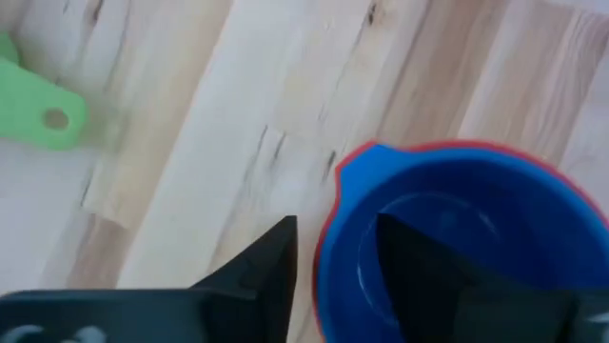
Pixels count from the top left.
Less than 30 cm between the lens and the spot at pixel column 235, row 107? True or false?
true
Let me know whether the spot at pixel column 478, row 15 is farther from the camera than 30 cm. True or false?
false
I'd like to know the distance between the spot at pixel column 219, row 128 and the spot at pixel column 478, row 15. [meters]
0.138 m
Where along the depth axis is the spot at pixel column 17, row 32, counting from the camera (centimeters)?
18.8 cm
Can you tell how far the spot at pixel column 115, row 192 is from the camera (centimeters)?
16.8 cm
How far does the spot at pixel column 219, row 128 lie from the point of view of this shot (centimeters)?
16.2 cm
